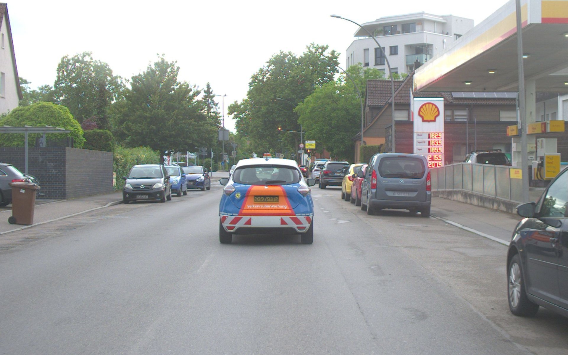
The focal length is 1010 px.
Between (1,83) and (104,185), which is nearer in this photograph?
(104,185)

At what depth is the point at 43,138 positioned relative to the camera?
43.3m

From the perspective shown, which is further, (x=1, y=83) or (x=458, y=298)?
(x=1, y=83)

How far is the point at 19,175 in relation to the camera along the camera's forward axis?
1237 inches

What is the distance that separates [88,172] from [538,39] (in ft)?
61.4

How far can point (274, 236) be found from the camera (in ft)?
57.4

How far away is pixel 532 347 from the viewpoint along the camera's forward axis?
8.47 m

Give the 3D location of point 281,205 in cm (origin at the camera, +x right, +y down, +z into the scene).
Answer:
(-1, 54, 1738)

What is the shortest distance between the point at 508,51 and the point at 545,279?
26.4 m

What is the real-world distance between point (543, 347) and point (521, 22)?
861 inches

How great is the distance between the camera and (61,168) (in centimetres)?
3837

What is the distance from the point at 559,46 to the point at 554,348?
26.3 meters

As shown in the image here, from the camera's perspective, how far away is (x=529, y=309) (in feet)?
32.3

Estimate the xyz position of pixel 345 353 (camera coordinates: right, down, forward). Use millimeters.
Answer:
(504, 1424, 8107)

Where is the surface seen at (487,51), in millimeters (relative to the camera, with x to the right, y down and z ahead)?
(6859, -4072, 33840)

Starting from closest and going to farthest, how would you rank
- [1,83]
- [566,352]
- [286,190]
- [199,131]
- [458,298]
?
[566,352], [458,298], [286,190], [1,83], [199,131]

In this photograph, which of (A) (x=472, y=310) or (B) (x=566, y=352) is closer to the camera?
(B) (x=566, y=352)

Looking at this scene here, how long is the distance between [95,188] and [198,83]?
30.4 metres

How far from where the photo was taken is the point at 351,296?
11.5m

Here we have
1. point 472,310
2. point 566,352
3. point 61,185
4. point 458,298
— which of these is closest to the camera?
point 566,352

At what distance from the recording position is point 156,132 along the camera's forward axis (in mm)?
69942

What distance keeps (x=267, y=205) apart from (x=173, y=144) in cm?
5354

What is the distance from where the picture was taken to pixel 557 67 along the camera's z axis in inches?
1579
